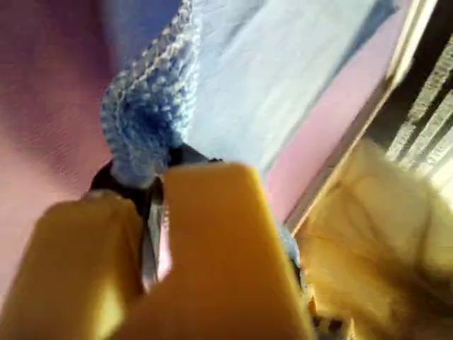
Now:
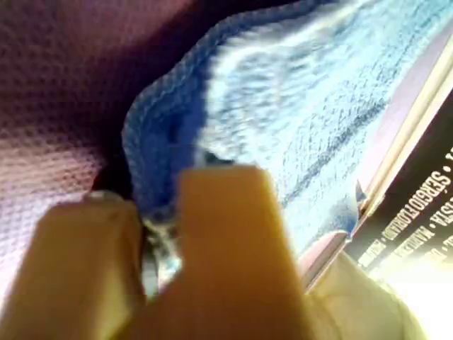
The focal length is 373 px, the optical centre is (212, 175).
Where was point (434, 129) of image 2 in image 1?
out of view
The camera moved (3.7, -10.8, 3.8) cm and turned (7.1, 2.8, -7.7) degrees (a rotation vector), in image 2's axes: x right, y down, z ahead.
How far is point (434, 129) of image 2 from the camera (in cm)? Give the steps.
Same point in image 1: out of view, so can't triangulate
Depth ~ 48.6 cm
